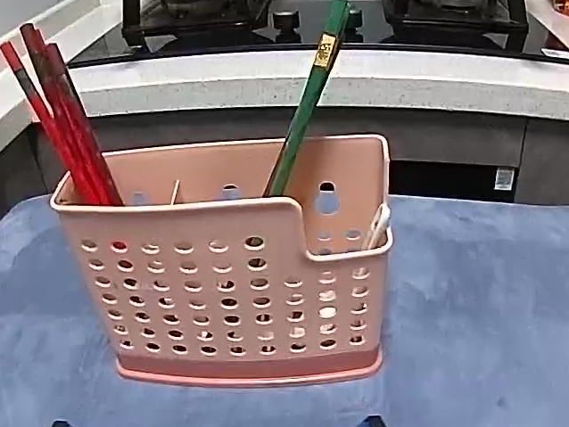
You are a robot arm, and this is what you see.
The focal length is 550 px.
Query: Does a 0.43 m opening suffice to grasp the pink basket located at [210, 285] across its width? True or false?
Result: true
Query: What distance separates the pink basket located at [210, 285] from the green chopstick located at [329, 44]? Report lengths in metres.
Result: 0.147
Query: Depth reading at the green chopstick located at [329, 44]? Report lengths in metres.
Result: 0.258
